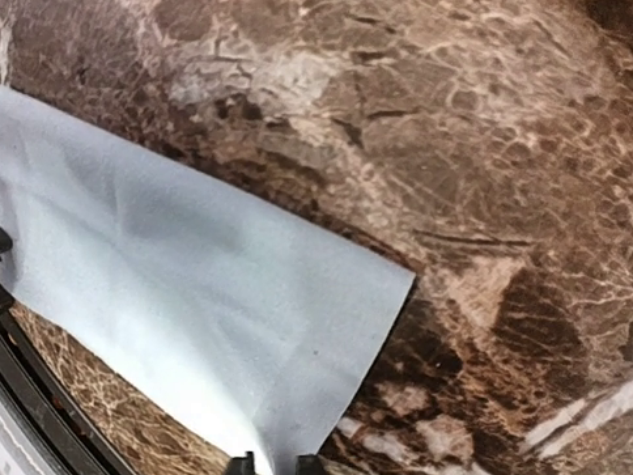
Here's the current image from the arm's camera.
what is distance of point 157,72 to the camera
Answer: About 94 mm
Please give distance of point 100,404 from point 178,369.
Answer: About 46 mm
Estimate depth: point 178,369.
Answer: About 109 mm
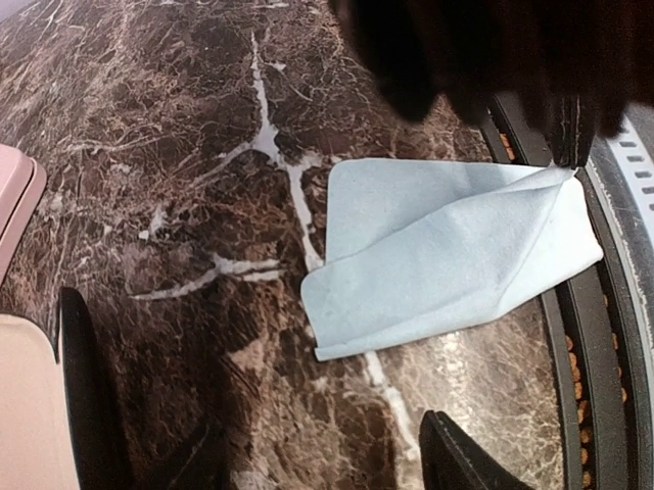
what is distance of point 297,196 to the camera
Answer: About 157 mm
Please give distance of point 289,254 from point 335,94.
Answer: About 94 mm
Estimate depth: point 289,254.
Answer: About 147 mm
